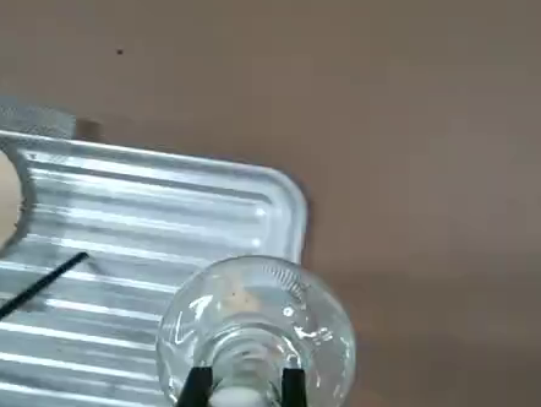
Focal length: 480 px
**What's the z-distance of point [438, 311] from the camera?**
30.1 centimetres

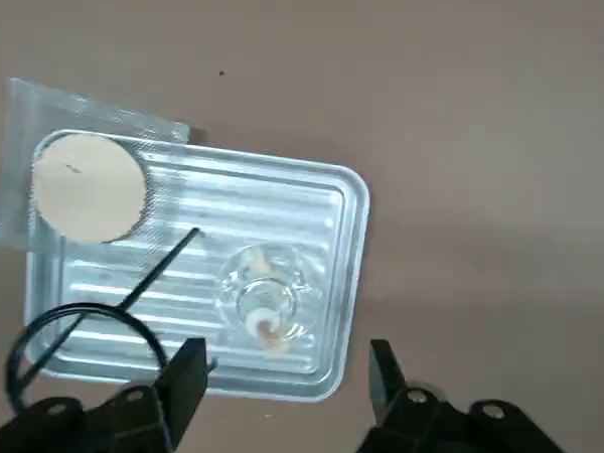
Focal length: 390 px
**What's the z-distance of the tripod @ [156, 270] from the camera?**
31.9 centimetres

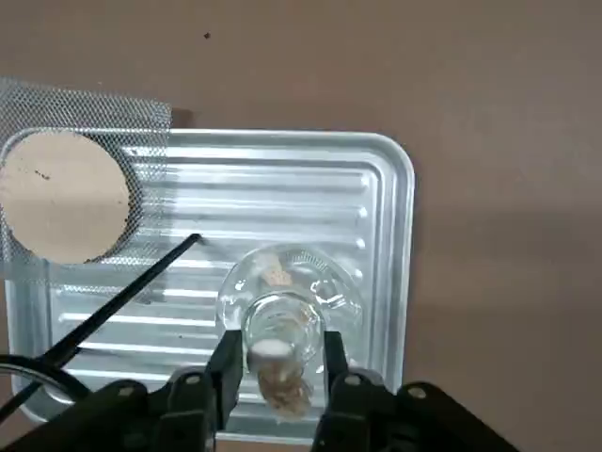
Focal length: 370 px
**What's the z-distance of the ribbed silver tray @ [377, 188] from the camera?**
22.5 centimetres

